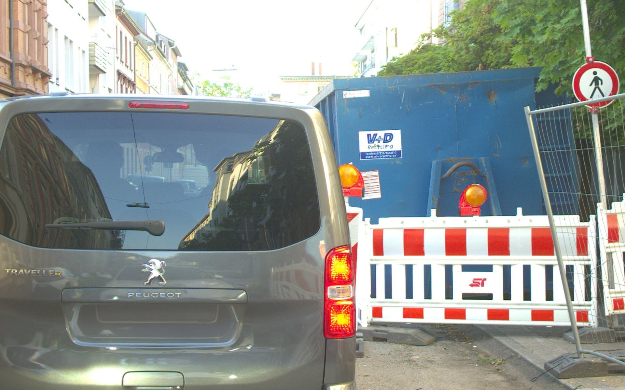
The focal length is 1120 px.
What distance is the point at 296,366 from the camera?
188 inches

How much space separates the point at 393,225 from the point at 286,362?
534cm

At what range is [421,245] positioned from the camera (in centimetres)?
1038

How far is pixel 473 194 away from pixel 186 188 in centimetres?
730

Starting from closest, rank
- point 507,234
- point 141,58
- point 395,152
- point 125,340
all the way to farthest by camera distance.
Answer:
point 125,340
point 507,234
point 395,152
point 141,58

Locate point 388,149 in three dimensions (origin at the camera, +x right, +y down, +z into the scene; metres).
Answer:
(0.82, -0.44, 11.73)

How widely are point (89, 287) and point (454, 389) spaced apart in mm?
4260

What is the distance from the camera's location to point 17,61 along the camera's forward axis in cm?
3254

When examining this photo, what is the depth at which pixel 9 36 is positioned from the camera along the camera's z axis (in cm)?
3245

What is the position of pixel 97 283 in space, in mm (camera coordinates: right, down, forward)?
(-888, 384, 4645)

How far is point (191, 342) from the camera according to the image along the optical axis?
15.5ft

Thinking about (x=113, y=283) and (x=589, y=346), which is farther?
(x=589, y=346)

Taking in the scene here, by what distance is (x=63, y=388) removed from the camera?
15.3ft

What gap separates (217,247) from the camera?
187 inches

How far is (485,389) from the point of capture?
8227mm

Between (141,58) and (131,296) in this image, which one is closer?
(131,296)

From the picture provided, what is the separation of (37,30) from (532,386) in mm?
28275

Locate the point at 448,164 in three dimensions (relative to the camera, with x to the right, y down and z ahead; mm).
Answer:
(1441, -278, 11616)

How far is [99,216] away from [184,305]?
0.51 metres

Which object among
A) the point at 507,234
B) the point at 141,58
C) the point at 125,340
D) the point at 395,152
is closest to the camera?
the point at 125,340

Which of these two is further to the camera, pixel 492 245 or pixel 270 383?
pixel 492 245

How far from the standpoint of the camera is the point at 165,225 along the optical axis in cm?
470

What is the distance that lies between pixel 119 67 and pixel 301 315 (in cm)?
5423
